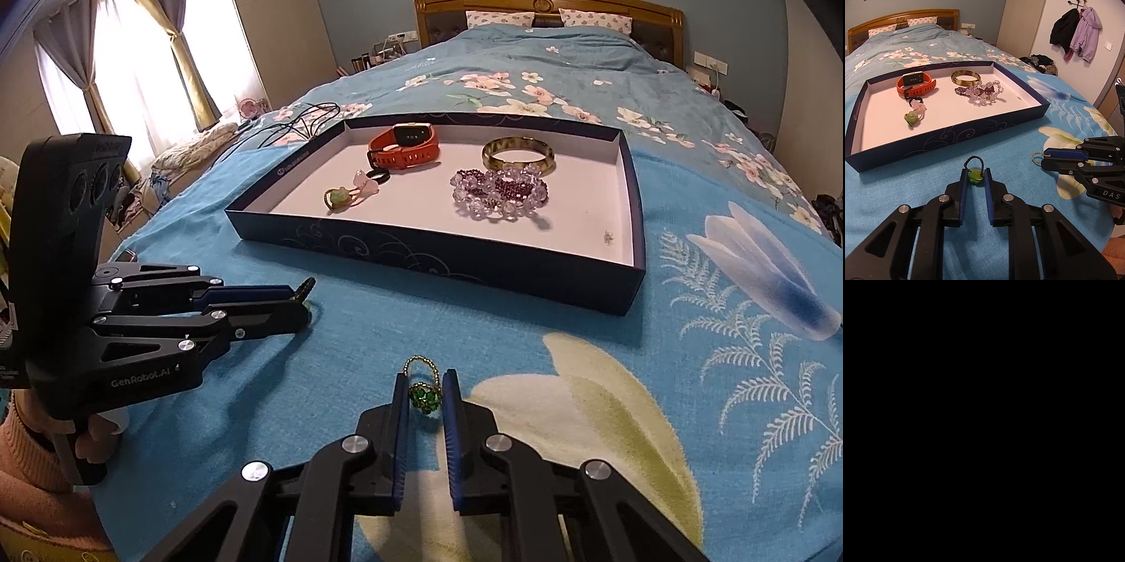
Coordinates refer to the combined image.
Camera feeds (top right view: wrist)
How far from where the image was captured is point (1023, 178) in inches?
5.56

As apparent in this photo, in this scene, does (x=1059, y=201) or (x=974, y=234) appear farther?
(x=1059, y=201)

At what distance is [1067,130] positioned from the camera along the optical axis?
0.22 m

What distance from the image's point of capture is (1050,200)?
0.13 metres

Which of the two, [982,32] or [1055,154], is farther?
[982,32]

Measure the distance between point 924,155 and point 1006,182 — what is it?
9.3cm

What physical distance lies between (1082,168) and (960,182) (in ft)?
0.40

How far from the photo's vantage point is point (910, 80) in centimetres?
20.4

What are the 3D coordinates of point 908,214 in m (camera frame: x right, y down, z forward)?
(-0.044, 0.044, 0.059)

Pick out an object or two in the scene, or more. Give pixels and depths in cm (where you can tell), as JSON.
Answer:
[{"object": "tortoiseshell bangle", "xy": [966, 77]}, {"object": "dark blue tray", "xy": [952, 135], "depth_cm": 13.6}, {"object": "orange watch", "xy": [915, 85]}]

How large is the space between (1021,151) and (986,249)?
0.396 ft

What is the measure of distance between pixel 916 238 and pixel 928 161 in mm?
81

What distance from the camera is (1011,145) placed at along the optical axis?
0.17 metres

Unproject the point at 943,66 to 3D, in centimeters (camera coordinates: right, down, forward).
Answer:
(-8.5, -15.5, 24.0)

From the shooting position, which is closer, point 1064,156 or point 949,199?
point 949,199

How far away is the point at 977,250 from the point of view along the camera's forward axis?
0.278 ft

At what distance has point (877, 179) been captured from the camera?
100mm

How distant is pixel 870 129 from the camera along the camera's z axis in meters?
0.13
